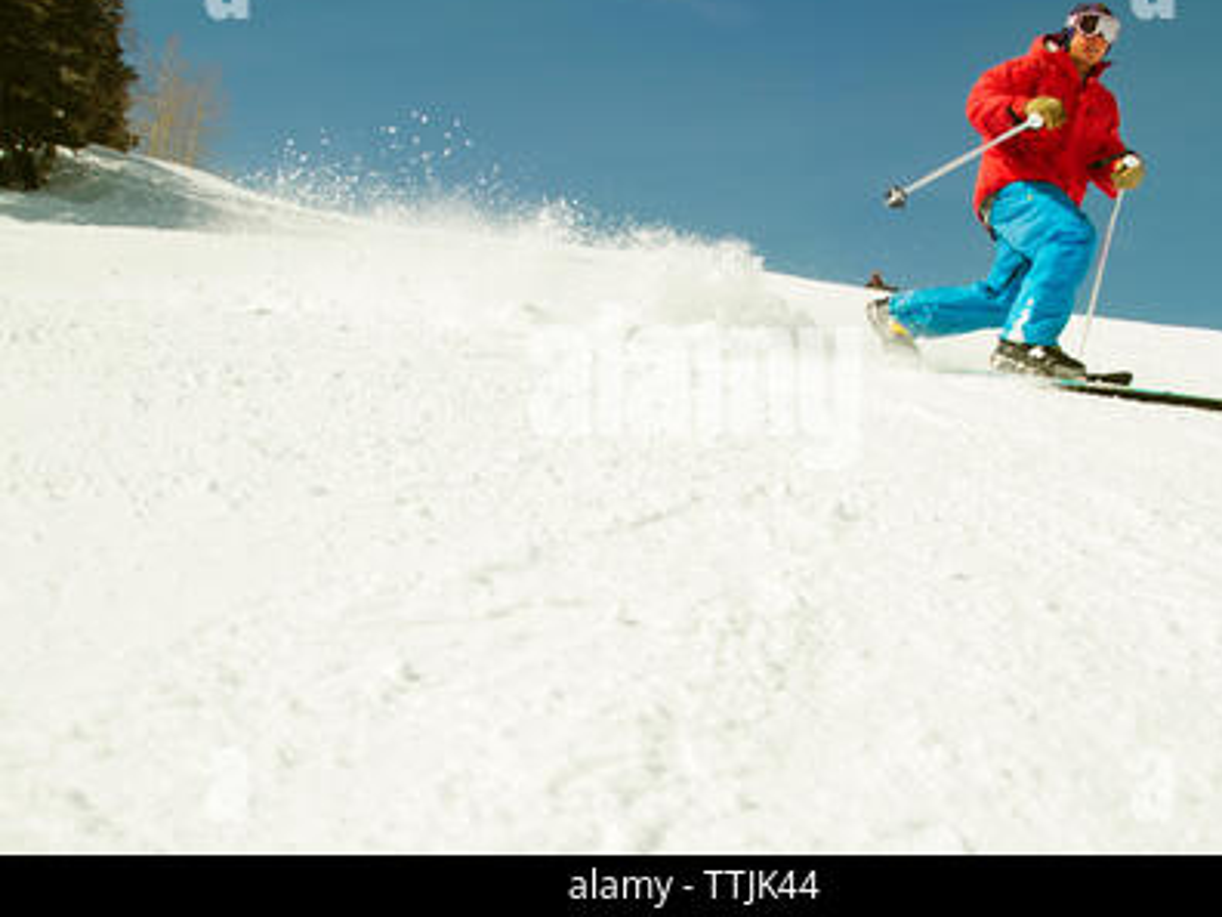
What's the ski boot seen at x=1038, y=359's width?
0.12m.
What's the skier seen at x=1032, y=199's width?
0.54m.
